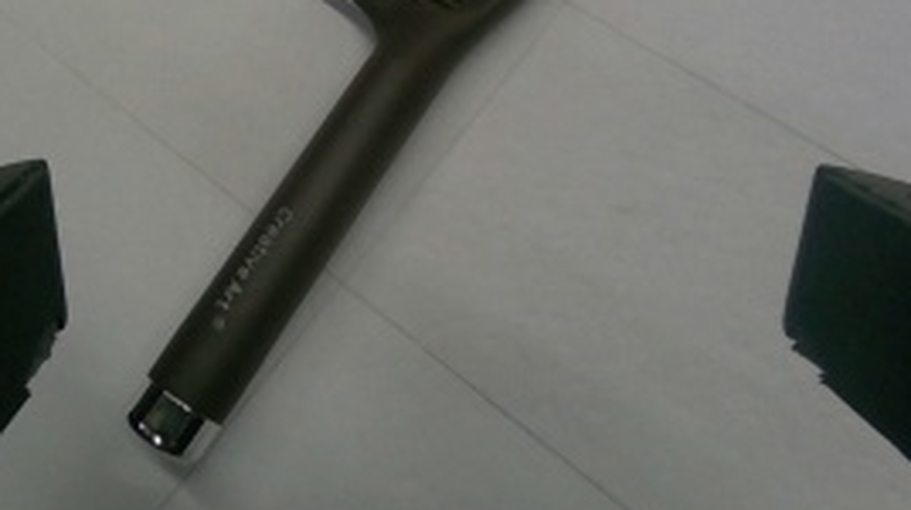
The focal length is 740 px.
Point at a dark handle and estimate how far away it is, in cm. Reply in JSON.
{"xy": [215, 351], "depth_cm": 14.9}
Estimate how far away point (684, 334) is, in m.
0.160
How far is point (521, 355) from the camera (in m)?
0.162
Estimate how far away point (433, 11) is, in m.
0.182
